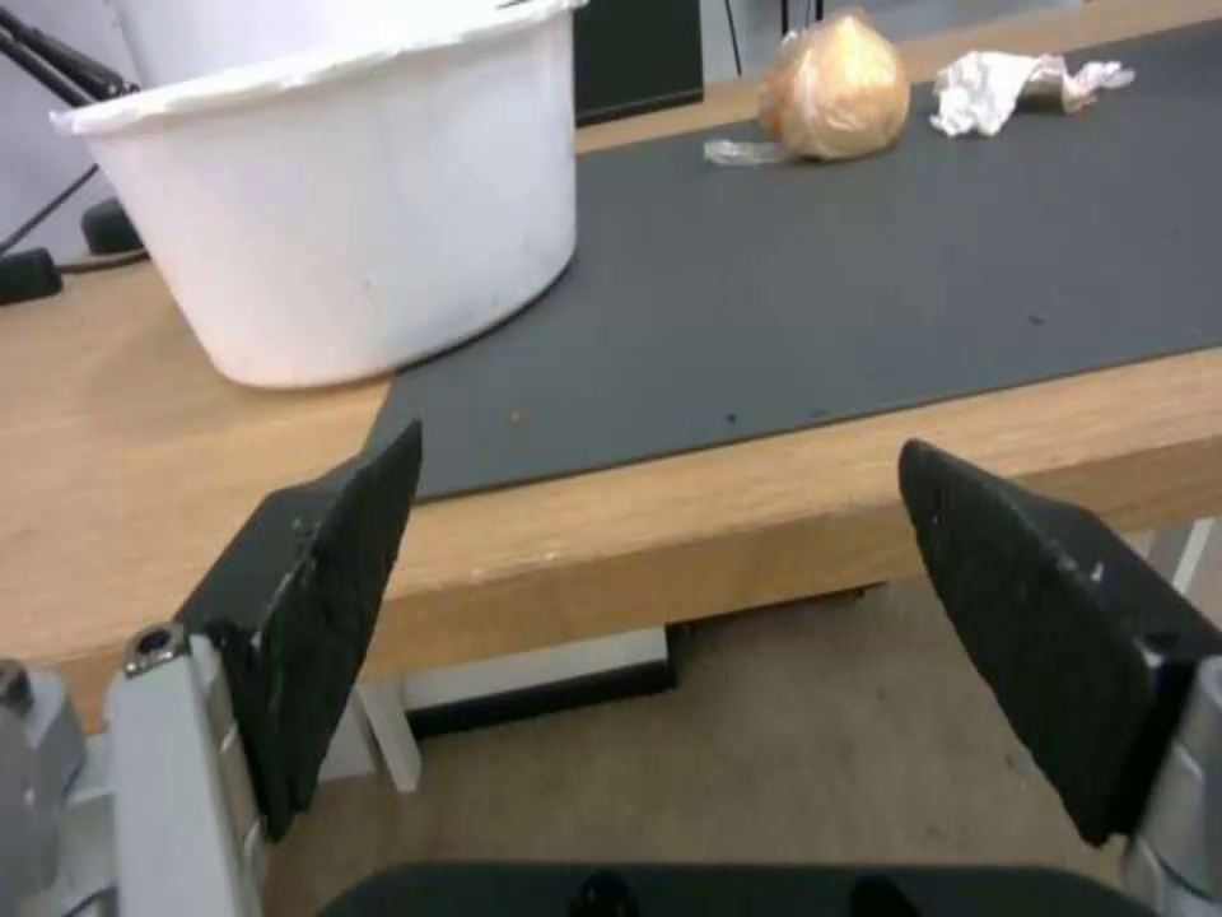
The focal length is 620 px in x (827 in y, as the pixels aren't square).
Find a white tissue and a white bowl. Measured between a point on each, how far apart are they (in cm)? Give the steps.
White tissue: pixel (978, 91), depth ≈ 38.8 cm
White bowl: pixel (345, 212), depth ≈ 22.0 cm
Offset in the image plane ≈ 34.5 cm
Depth offset = 38.8 - 22.0 = 16.8 cm
Total distance = √(offset in the image plane² + depth offset²) = √(34.5² + 16.8²) = 38.4 cm
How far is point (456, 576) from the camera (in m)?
0.17
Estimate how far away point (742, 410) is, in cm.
19.8
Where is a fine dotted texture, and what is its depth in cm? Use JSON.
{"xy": [732, 303], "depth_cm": 25.3}
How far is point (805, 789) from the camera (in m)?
0.94
